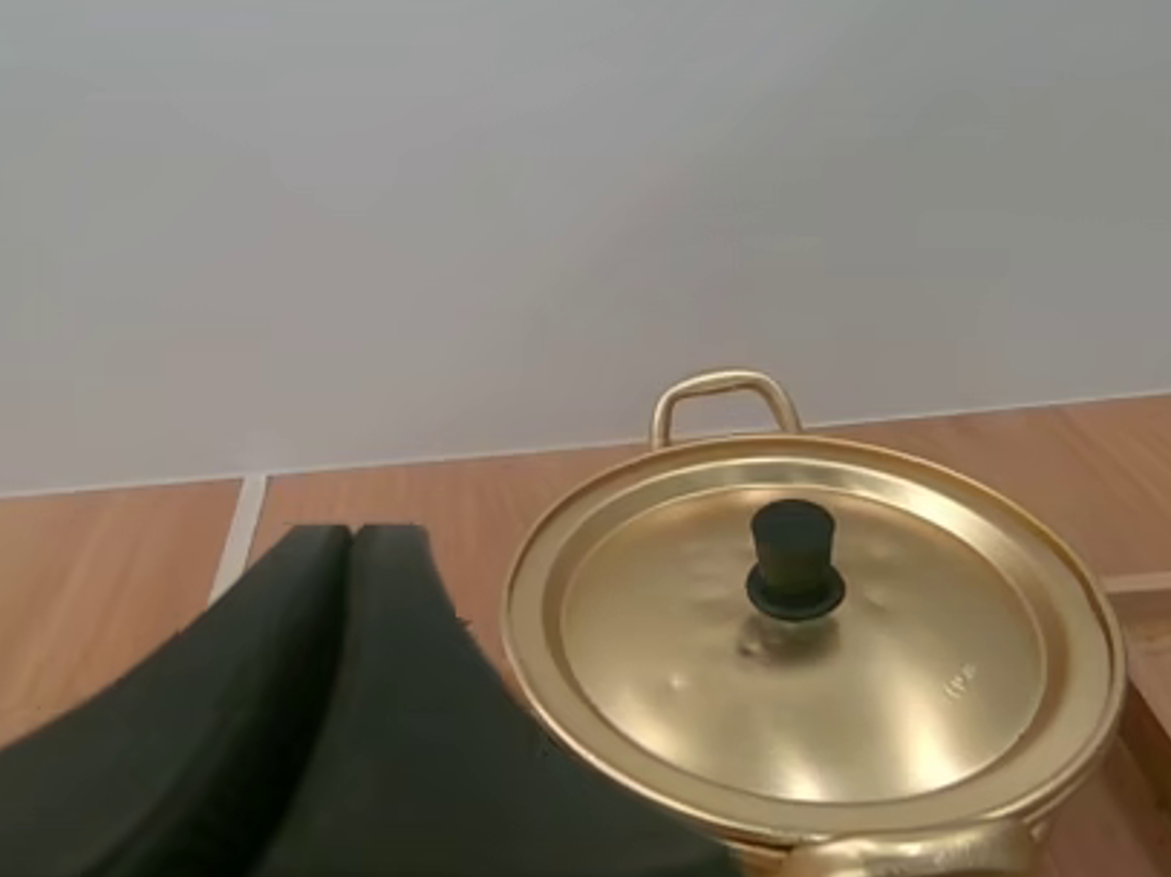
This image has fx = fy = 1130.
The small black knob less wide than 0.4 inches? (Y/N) N
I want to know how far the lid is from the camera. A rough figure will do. It's 12 inches away.
